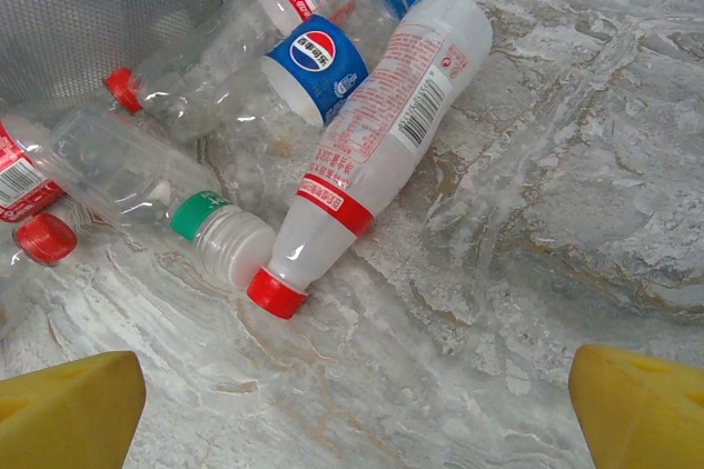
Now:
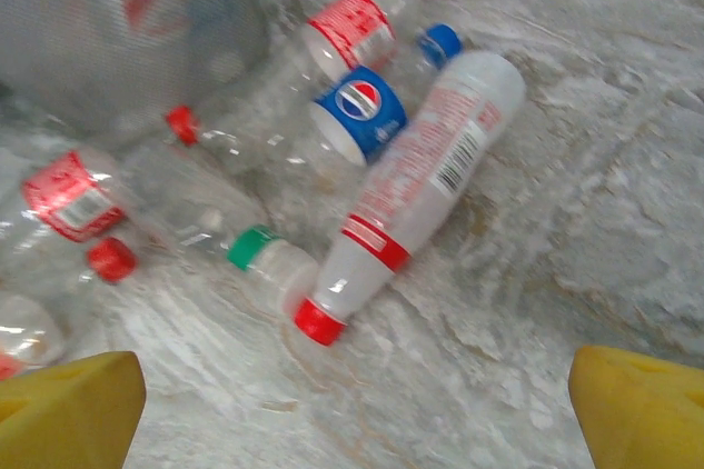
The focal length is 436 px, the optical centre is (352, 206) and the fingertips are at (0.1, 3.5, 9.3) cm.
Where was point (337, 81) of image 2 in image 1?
[290, 34]
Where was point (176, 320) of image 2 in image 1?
[122, 301]
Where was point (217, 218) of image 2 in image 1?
[166, 189]
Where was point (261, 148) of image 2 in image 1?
[211, 110]
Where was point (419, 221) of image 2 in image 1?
[381, 178]
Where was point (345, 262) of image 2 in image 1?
[302, 227]
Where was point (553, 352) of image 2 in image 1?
[529, 314]
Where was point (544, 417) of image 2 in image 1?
[521, 382]
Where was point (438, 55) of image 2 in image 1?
[400, 4]
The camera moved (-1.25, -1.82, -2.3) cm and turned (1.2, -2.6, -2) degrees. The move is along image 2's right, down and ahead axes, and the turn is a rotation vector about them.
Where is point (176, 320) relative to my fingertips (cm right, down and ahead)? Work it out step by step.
In image 1: (122, 301)
Lens distortion: small
Corrected for the turn = (122, 301) rotated by (-1.2, 2.6, 2) degrees = (143, 301)
Parallax in x = 143 - 176 = -33 px
Pixels from centre = 143 - 352 = -209 px
Depth = (focal length * move right - pixels from centre * move ahead) / parallax = (436 * (-1.25) - (-209) * (-2.3)) / (-33) = (-545 - 480.7) / (-33) = -1025.7 / (-33) = 31.1 cm
Right of the camera ~ -12.8 cm
Down from the camera ~ 8.3 cm
Offset = (right, down, depth) - fingertips = (-12.8, 8.3, 31.1) - (0.1, 3.5, 9.3) = (-12.9, 4.8, 21.8) cm
Would closing now pinch that exact spot? no
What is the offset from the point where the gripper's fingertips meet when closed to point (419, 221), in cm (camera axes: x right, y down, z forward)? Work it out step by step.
In image 1: (381, 178)
Lens distortion: small
Corrected for the turn = (381, 178) rotated by (-1.2, 2.6, 2) degrees = (402, 188)
Parallax in y = 188 - 221 = -33 px
Pixels from centre = 188 - 206 = -18 px
Depth = (focal length * move down - pixels from centre * move ahead) / parallax = (436 * (-1.82) - (-18) * (-2.3)) / (-33) = (-793.52 - 41.4) / (-33) = -834.92 / (-33) = 25.3 cm
Right of the camera = (x - centre x) * depth / focal length = (419 - 352) * 25.3 / 436 = 3.9 cm
Down from the camera = (y - centre y) * depth / focal length = (221 - 206) * 25.3 / 436 = 0.9 cm
Offset = (right, down, depth) - fingertips = (3.9, 0.9, 25.3) - (0.1, 3.5, 9.3) = (3.8, -2.6, 16.0) cm
Would closing now pinch that exact spot? no
